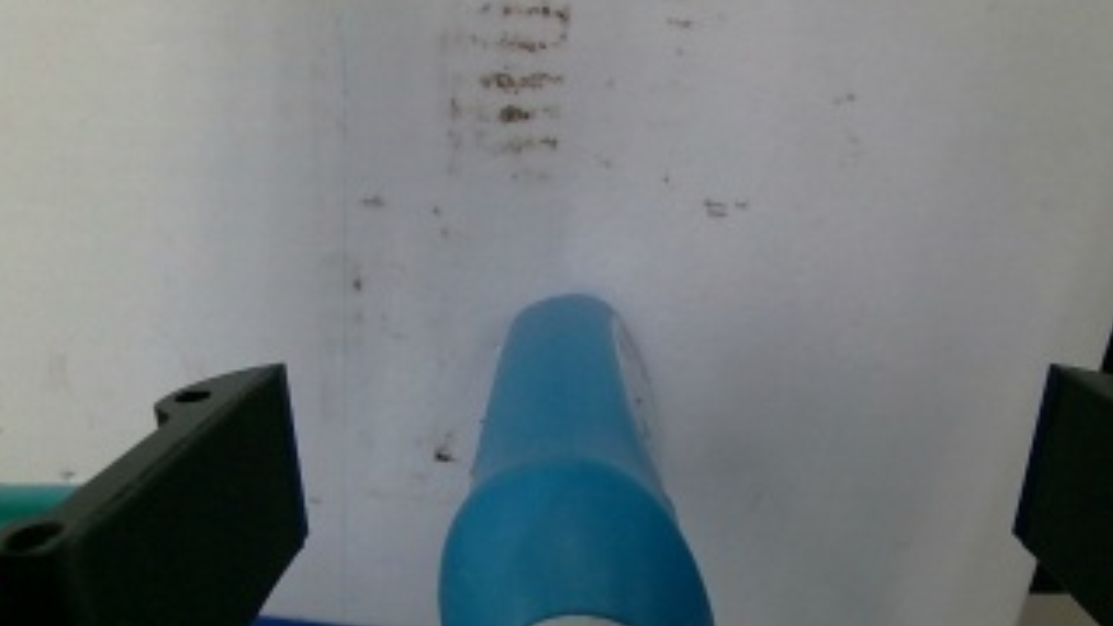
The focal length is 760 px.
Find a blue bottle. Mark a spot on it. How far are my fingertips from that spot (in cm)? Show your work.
Where the fingertips would meet: pixel (656, 424), depth ≈ 11.4 cm
Blue bottle: pixel (579, 624), depth ≈ 12.5 cm
Forward = object depth - fingertip depth = 12.5 - 11.4 = 1.1 cm
Right of the fingertips ≈ -1.2 cm
Down from the fingertips ≈ 3.4 cm
Distance = √(forward² + right² + down²) = √(1.1² + (-1.2)² + 3.4²) = 3.8 cm
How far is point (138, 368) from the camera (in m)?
0.298
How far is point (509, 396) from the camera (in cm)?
19.4
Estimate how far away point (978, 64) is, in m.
0.267
